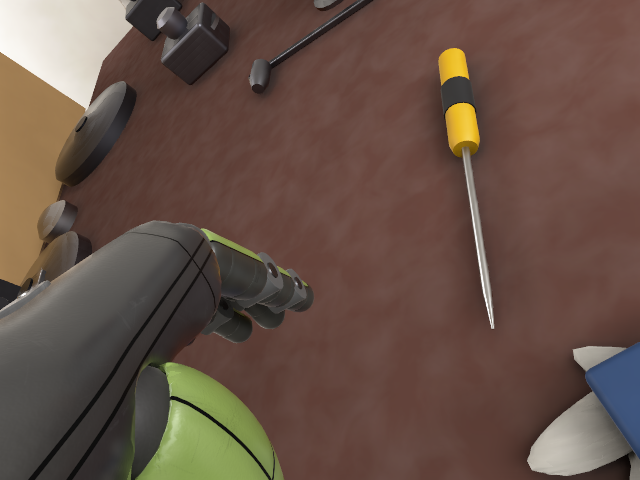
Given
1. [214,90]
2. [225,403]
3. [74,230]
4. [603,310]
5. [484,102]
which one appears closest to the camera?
[225,403]

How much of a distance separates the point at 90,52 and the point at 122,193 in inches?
58.97

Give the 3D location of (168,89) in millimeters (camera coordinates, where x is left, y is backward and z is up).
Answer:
(395, -1281, 392)

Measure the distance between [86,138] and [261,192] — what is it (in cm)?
92.1

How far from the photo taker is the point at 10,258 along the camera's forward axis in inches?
57.13

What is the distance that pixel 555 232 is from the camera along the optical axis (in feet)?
1.314

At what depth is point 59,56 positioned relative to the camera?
2.270 metres

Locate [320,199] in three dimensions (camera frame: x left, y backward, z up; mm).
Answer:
(-1, -629, 52)

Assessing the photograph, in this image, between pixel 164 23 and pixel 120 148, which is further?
pixel 120 148

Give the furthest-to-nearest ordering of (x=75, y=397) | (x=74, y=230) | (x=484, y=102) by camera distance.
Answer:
(x=74, y=230) → (x=484, y=102) → (x=75, y=397)

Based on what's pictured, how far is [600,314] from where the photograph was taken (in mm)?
350

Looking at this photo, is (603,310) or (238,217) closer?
(603,310)

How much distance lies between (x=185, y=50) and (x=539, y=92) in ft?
2.792

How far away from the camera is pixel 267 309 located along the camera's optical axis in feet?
0.724

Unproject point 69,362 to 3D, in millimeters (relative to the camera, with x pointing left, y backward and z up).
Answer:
(40, -79, -20)

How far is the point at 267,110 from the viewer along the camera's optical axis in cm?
84.7

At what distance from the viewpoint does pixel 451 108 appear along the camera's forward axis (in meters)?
0.502

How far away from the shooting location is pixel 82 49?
7.423 feet

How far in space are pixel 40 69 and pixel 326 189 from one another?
224.8 centimetres

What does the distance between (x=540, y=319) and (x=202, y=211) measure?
59.4 cm

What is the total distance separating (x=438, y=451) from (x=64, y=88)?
8.419 ft

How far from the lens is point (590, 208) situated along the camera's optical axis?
1.281 ft
